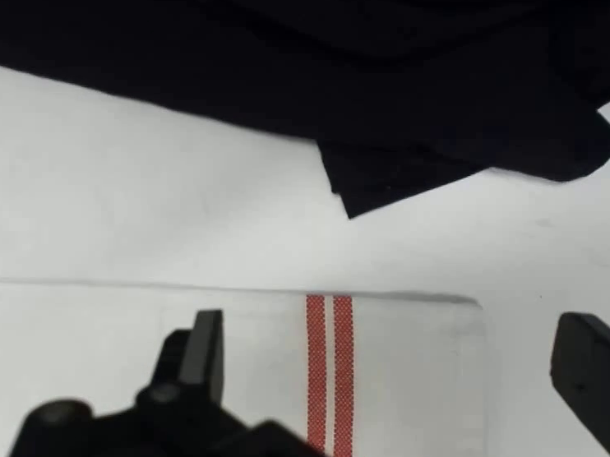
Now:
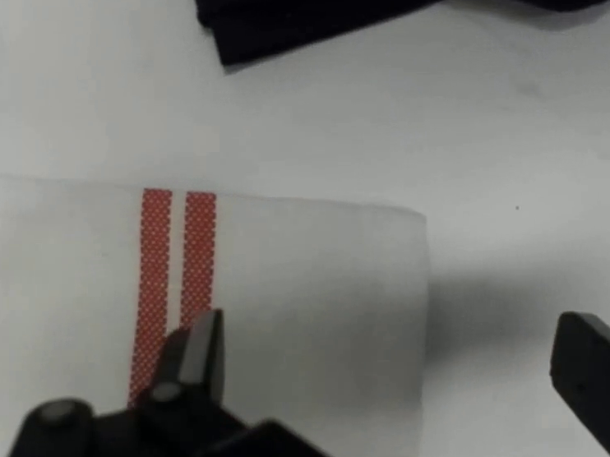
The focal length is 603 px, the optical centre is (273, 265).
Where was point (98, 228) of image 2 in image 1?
[277, 319]
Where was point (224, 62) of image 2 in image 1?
[348, 212]
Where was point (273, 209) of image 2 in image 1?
[386, 304]
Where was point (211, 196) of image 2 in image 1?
[349, 299]
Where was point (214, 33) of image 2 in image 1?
[341, 195]
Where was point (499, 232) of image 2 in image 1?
[531, 312]
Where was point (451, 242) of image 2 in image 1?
[501, 320]
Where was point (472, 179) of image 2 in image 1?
[511, 281]
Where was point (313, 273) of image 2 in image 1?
[414, 342]
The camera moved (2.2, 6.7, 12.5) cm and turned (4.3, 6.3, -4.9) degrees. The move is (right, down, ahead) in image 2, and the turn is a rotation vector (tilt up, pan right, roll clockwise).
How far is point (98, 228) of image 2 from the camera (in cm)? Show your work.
In image 1: (277, 319)
Lens distortion: small
With the camera's turn undone = (277, 319) rotated by (-4.3, -6.3, 4.9) degrees = (204, 363)
Parallax in y = 363 - 228 = 135 px
Pixels from centre = 363 - 265 = 98 px
Depth = (focal length · move down - pixels from centre · move ahead) / parallax = (603 · 6.7 - 98 · 12.5) / 135 = (4040.1 - 1225) / 135 = 2815.1 / 135 = 20.9 cm
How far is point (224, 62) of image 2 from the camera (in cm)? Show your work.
In image 1: (348, 212)
Lens distortion: small
With the camera's turn undone = (348, 212) rotated by (-4.3, -6.3, 4.9) degrees = (283, 261)
Parallax in y = 261 - 62 = 199 px
Pixels from centre = 261 - 265 = -4 px
Depth = (focal length · move down - pixels from centre · move ahead) / parallax = (603 · 6.7 - (-4) · 12.5) / 199 = (4040.1 - (-50)) / 199 = 4090.1 / 199 = 20.6 cm
